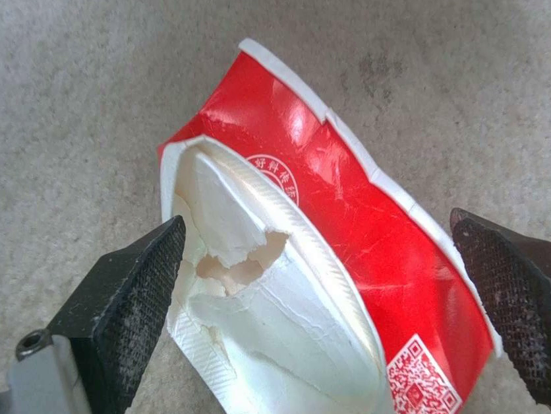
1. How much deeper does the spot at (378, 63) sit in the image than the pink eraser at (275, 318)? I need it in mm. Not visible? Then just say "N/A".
N/A
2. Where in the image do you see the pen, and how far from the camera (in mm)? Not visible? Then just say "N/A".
N/A
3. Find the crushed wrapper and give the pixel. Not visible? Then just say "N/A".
(369, 242)
